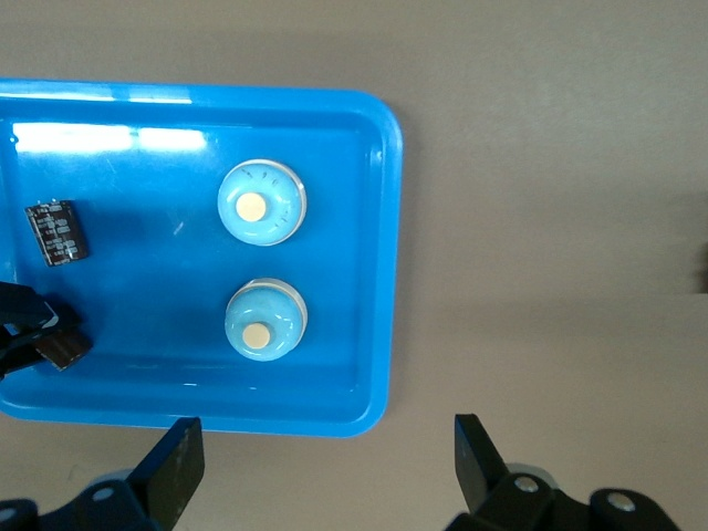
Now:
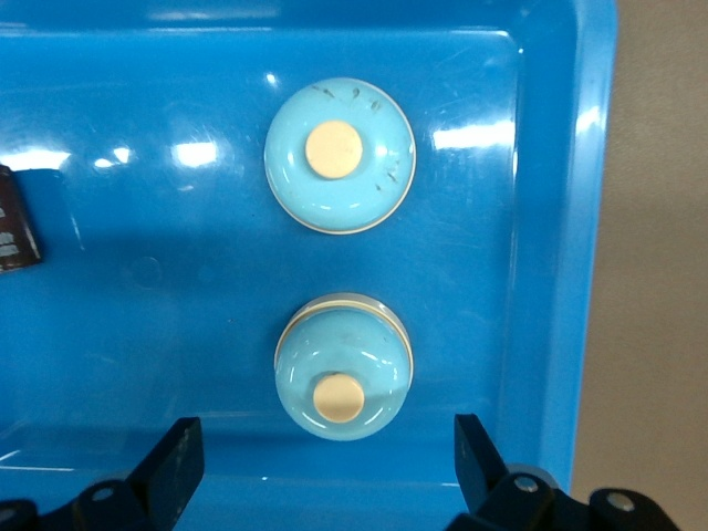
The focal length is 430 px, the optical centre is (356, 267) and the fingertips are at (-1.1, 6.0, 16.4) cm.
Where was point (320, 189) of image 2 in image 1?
[245, 226]
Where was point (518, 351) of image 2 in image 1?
[362, 312]
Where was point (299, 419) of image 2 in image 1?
[238, 349]
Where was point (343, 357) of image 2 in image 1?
[259, 314]
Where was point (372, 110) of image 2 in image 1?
[273, 184]
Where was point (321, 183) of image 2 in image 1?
[246, 222]
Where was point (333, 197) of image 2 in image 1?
[253, 230]
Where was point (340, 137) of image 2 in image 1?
[254, 201]
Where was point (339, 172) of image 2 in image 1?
[254, 218]
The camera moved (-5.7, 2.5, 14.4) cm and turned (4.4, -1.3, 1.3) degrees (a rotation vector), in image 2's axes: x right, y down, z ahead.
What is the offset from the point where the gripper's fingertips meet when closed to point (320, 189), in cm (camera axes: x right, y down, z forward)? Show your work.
Match in image 1: (245, 226)
Lens distortion: small
With the camera's turn undone = (245, 226) rotated by (-4.4, 1.3, -1.3) degrees = (255, 262)
Parallax in y = 262 - 189 = 73 px
Pixels from centre = 262 - 267 = -5 px
Depth = (focal length · move down - pixels from centre · move ahead) / parallax = (430 · 2.5 - (-5) · 14.4) / 73 = (1075 - (-72)) / 73 = 1147 / 73 = 15.7 cm
Right of the camera = (x - centre x) · depth / focal length = (320 - 356) · 15.7 / 430 = -1.3 cm
Down from the camera = (y - centre y) · depth / focal length = (189 - 267) · 15.7 / 430 = -2.8 cm
Offset = (right, down, depth) - fingertips = (-1.3, -2.8, 15.7) - (-1.1, 6.0, 16.4) = (-0.2, -8.8, -0.7) cm
If I closed now, would that point be between the fingertips? no
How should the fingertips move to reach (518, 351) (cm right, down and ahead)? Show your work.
Match in image 1: (362, 312)
Lens distortion: small
With the camera's turn undone = (362, 312) rotated by (-4.4, 1.3, -1.3) degrees = (373, 345)
Parallax in x = 373 - 518 = -145 px
Pixels from centre = 373 - 356 = 17 px
Depth = (focal length · move right - pixels from centre · move ahead) / parallax = (430 · (-5.7) - 17 · 14.4) / (-145) = (-2451 - 244.8) / (-145) = -2695.8 / (-145) = 18.6 cm
Right of the camera = (x - centre x) · depth / focal length = (518 - 356) · 18.6 / 430 = 7.0 cm
Down from the camera = (y - centre y) · depth / focal length = (351 - 267) · 18.6 / 430 = 3.6 cm
Offset = (right, down, depth) - fingertips = (7.0, 3.6, 18.6) - (-1.1, 6.0, 16.4) = (8.1, -2.4, 2.2) cm
If I closed now, would that point be between the fingertips? no
